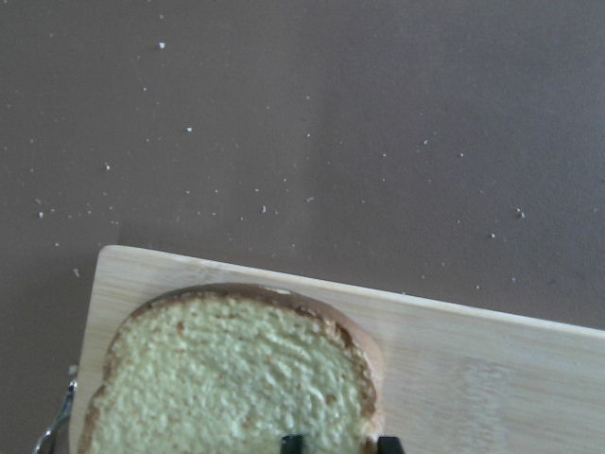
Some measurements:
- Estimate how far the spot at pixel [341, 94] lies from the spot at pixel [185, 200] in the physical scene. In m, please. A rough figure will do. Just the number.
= 0.08
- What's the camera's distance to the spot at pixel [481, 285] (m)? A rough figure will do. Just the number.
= 0.18
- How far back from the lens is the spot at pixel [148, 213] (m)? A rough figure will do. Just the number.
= 0.20
